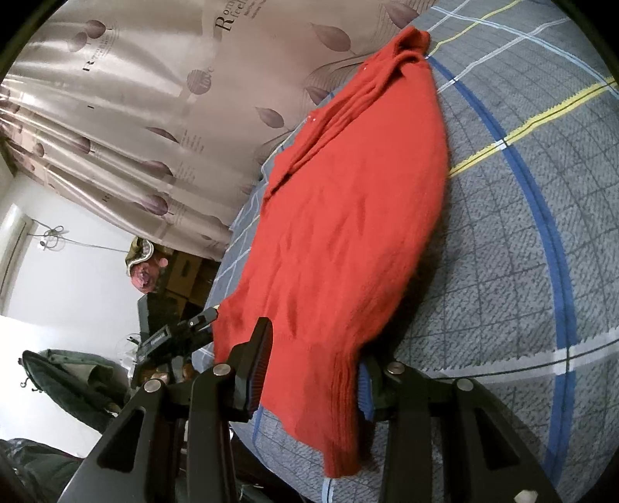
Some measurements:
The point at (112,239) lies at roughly 137.8 cm from the camera.
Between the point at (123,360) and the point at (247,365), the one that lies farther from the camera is the point at (123,360).
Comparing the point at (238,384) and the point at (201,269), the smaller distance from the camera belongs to the point at (238,384).
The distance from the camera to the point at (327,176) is 26.4 cm.
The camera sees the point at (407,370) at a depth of 7.6 cm.
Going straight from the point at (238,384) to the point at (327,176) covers 24.1 cm.
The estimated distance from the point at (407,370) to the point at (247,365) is 5.9 cm.
